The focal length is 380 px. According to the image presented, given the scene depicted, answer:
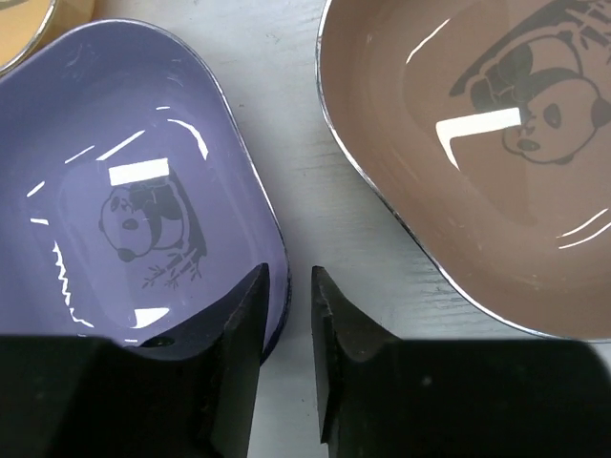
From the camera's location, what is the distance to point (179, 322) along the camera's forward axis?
168 millimetres

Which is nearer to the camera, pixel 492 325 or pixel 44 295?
pixel 492 325

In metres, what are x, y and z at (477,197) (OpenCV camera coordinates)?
(0.065, -0.014, 0.142)

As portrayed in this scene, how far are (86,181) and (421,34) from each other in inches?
6.09

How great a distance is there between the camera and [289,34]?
0.151 meters

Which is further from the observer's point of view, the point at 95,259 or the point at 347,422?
the point at 95,259

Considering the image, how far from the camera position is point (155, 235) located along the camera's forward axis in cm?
16.5

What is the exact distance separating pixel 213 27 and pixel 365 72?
0.225 ft

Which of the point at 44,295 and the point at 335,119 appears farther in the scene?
the point at 44,295

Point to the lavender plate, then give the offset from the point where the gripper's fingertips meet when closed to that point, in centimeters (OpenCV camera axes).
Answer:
(124, 191), offset (-7.4, -3.6, 1.6)

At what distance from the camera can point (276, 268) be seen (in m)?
0.159

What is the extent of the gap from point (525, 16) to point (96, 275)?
0.671 feet

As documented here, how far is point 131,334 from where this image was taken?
0.567ft

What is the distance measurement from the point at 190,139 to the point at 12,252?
0.100 m

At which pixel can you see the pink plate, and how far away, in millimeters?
(476, 143), 140 millimeters

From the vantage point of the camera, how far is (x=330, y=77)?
0.120 meters

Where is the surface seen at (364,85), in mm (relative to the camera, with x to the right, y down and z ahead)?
(23, -58, 145)

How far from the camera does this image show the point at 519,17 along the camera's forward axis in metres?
0.132

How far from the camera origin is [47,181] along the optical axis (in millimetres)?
170
